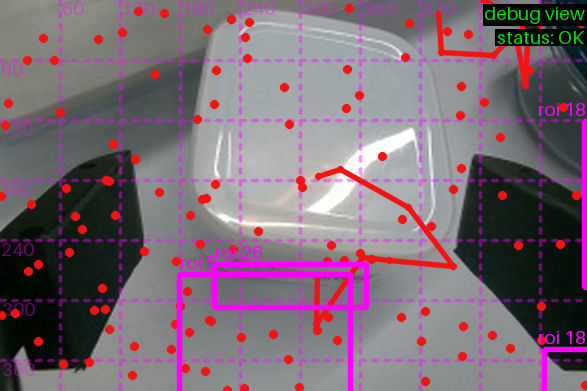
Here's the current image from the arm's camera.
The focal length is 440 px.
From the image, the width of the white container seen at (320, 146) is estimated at 11.2 centimetres.
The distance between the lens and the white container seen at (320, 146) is 18.7 centimetres.
